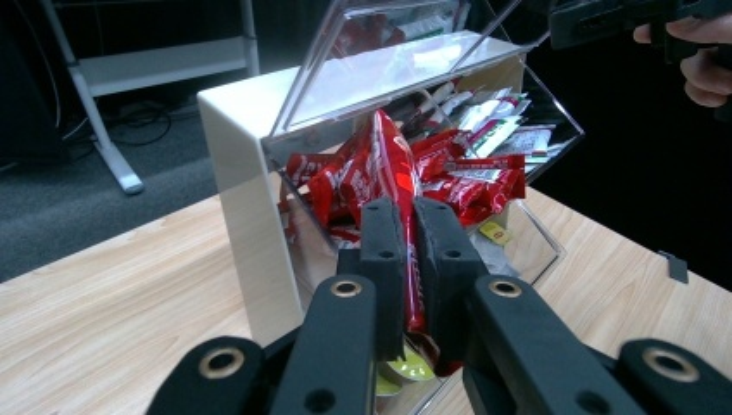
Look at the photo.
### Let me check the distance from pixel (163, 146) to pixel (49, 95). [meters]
0.466

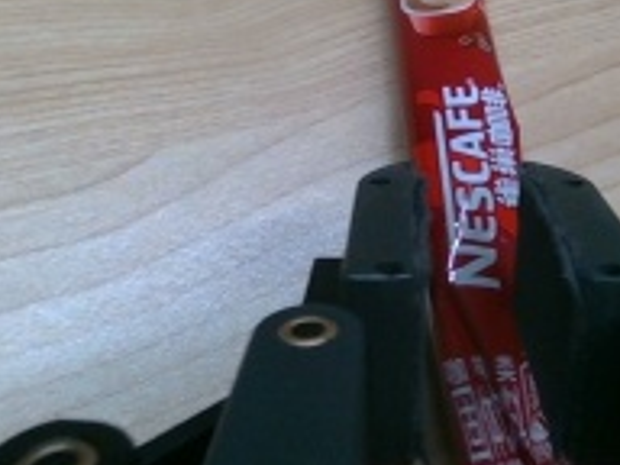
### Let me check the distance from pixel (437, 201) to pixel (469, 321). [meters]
0.018

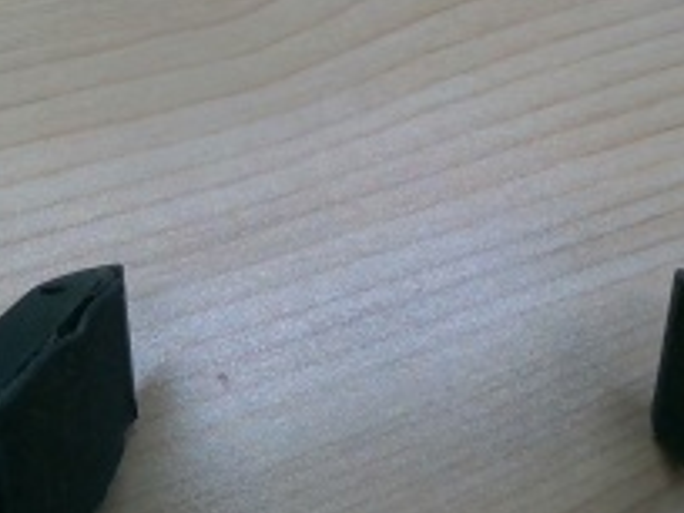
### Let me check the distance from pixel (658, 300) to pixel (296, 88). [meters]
0.073

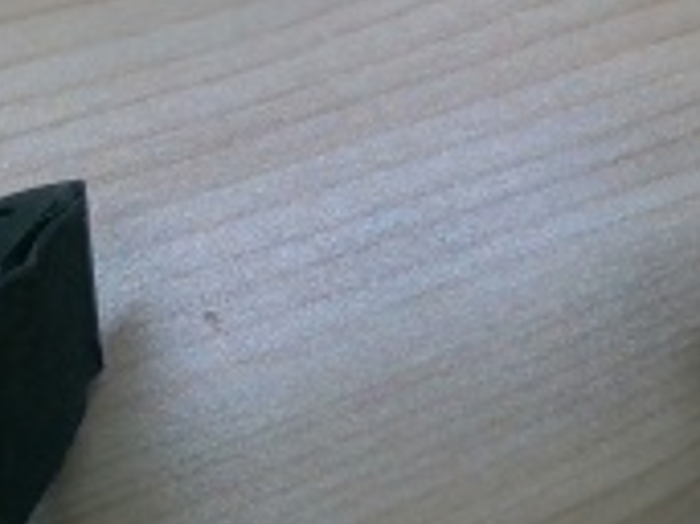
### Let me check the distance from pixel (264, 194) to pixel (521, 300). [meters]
0.036

